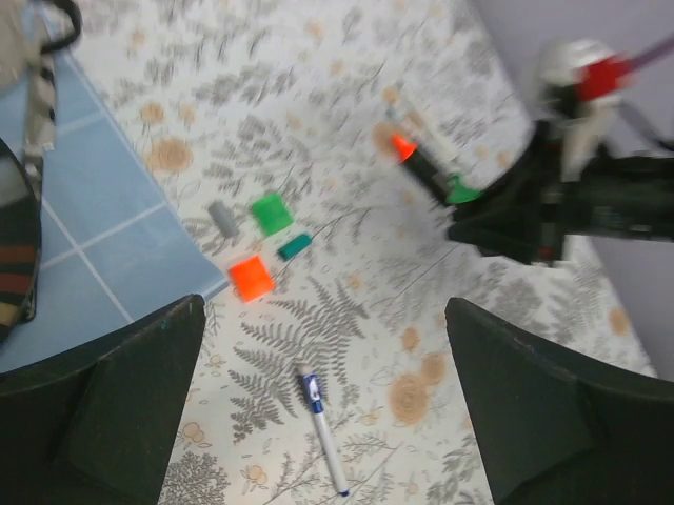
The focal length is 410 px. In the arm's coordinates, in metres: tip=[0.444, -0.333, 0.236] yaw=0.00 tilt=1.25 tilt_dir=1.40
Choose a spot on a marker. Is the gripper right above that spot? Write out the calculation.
Marker: at (413, 160)
Going straight down, the gripper lands at: (207, 353)
Error right in the image ≈ 0.184 m
Error up in the image ≈ 0.205 m
Image right, in the arm's axes = (cos(yaw), sin(yaw)) = (cos(0.00), sin(0.00)) = (1.000, 0.000)
Image up, in the arm's axes = (-sin(yaw), cos(yaw)) = (0.000, 1.000)
Move = error right × image right + error up × image up = 0.184 × (1.000, 0.000) + 0.205 × (0.000, 1.000) = (0.184, 0.205) m
New position = tip + move = (0.444, -0.333) + (0.184, 0.205) = (0.628, -0.128) m
Distance to move = √(0.184² + 0.205²) = 0.275 m
Lined up (within 0.02 m)? 0.275 ≥ 0.02, so no
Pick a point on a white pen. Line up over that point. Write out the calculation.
White pen: at (310, 381)
Going straight down, the gripper lands at: (207, 353)
Error right in the image ≈ 0.081 m
Error up in the image ≈ -0.019 m
Image right, in the arm's axes = (cos(yaw), sin(yaw)) = (cos(0.00), sin(0.00)) = (1.000, 0.000)
Image up, in the arm's axes = (-sin(yaw), cos(yaw)) = (0.000, 1.000)
Move = error right × image right + error up × image up = 0.081 × (1.000, 0.000) + (-0.019) × (0.000, 1.000) = (0.081, -0.019) m
New position = tip + move = (0.444, -0.333) + (0.081, -0.019) = (0.525, -0.352) m
Distance to move = √(0.081² + (-0.019)²) = 0.083 m
Lined up before the move (within 0.02 m)? 0.083 ≥ 0.02, so no
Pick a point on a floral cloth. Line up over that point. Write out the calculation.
Floral cloth: at (244, 99)
Going straight down, the gripper lands at: (207, 353)
Error right in the image ≈ 0.006 m
Error up in the image ≈ 0.226 m
Image right, in the arm's axes = (cos(yaw), sin(yaw)) = (cos(0.00), sin(0.00)) = (1.000, 0.000)
Image up, in the arm's axes = (-sin(yaw), cos(yaw)) = (0.000, 1.000)
Move = error right × image right + error up × image up = 0.006 × (1.000, 0.000) + 0.226 × (0.000, 1.000) = (0.006, 0.226) m
New position = tip + move = (0.444, -0.333) + (0.006, 0.226) = (0.450, -0.107) m
Distance to move = √(0.006² + 0.226²) = 0.226 m
Lined up before the move (within 0.02 m)? 0.226 ≥ 0.02, so no
